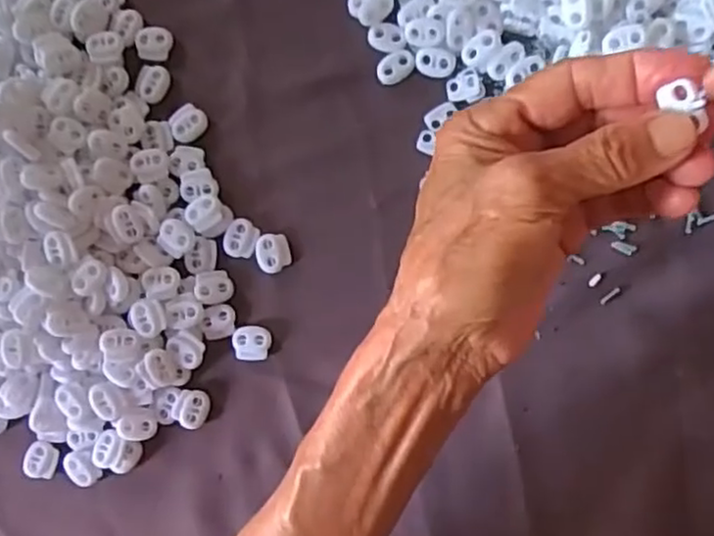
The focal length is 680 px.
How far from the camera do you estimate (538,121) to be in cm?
23.5

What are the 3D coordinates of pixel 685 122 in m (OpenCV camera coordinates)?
(0.102, -0.045, 0.216)

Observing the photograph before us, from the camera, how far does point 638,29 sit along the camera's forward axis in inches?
14.17

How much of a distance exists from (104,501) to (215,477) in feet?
0.228

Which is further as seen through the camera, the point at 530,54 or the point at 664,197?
the point at 530,54

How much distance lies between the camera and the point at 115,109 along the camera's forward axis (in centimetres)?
40.8

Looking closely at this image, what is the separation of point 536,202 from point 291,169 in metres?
0.206

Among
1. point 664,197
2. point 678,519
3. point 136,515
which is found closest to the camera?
point 664,197

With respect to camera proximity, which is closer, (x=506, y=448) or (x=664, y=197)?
(x=664, y=197)

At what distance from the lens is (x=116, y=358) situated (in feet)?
1.252

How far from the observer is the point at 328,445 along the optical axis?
252 mm

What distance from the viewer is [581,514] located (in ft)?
1.162

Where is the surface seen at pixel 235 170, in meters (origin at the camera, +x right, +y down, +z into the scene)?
(-0.071, -0.057, 0.404)

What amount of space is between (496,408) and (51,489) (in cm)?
26.5

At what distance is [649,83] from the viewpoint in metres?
0.222

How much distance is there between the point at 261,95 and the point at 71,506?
26.6 centimetres

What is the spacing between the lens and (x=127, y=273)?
39.7 centimetres

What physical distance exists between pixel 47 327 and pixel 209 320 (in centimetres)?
8.9

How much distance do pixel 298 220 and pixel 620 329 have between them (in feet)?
0.620

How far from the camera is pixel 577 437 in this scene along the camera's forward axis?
365 mm

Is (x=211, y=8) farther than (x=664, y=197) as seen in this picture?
Yes

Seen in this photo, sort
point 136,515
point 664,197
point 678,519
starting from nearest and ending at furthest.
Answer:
point 664,197, point 678,519, point 136,515

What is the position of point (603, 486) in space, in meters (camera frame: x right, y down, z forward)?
(0.132, 0.117, 0.356)
